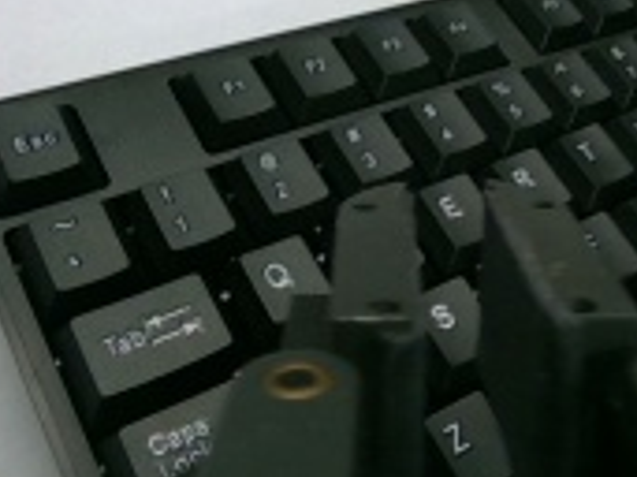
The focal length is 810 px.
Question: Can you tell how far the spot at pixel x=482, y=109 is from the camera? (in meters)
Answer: 0.171m

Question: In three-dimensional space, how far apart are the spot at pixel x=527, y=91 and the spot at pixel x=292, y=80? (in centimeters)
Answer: 5.2cm

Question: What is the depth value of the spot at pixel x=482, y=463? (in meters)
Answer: 0.129m

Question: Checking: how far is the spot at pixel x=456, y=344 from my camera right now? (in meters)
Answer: 0.135m

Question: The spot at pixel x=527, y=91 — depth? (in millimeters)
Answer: 173mm

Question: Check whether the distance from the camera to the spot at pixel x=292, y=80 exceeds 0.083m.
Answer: Yes

